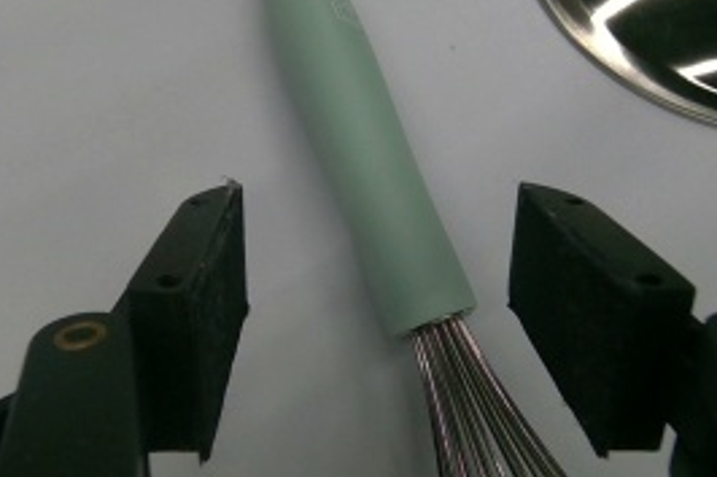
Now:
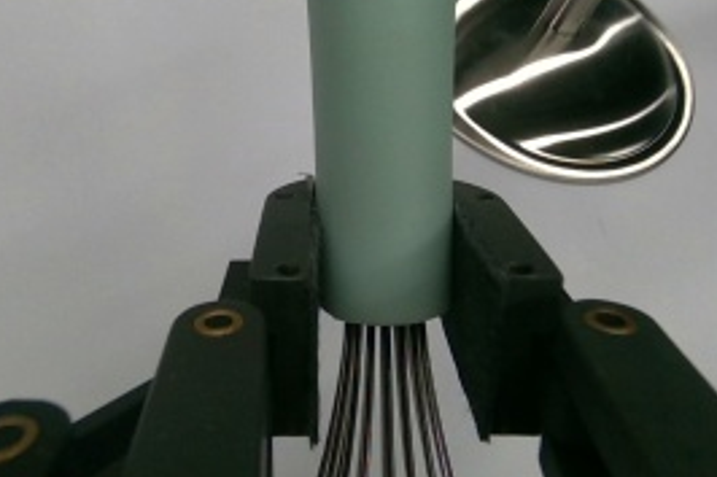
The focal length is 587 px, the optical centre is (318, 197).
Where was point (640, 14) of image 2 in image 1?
out of view
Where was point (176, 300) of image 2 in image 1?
hidden
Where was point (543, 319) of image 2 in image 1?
on the gripper
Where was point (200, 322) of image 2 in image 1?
on the gripper
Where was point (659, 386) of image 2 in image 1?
on the gripper
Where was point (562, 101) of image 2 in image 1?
out of view
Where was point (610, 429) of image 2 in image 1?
on the gripper
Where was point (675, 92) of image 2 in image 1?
out of view
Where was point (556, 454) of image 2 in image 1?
on the gripper
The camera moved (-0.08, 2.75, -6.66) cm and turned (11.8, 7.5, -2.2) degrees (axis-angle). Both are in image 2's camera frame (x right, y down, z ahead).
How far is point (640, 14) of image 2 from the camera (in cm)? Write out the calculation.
Match in image 1: out of view, so can't triangulate
Depth ≈ 29.2 cm
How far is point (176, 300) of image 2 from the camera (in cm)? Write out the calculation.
Match in image 1: hidden, so can't triangulate
Depth ≈ 19.8 cm
